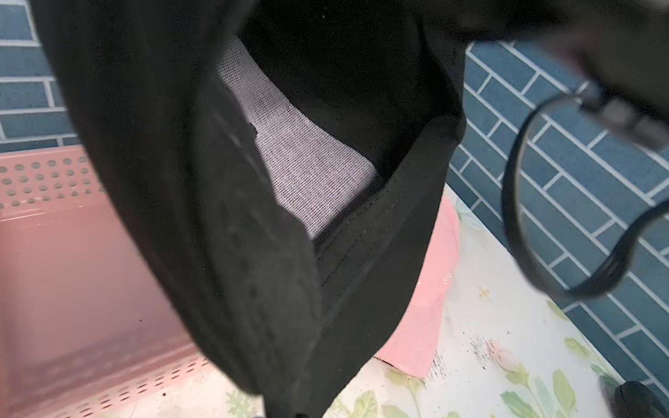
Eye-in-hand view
The distance between the camera and the pink basket located at (3, 263) comes out to 12.7 inches.
In camera coordinates, the spot at (456, 358) has a depth of 18.7 inches.
The vector from the pink basket located at (3, 263) to the spot at (667, 363) has a length of 33.6 inches.
When the spot at (106, 406) and the spot at (609, 333) are compared by camera distance, the farther is the spot at (609, 333).
In the depth comparison of the spot at (611, 338) and the spot at (419, 316), the closer one is the spot at (419, 316).
Weighing the spot at (667, 363) against the spot at (109, 365) for camera distance, the nearer is the spot at (109, 365).
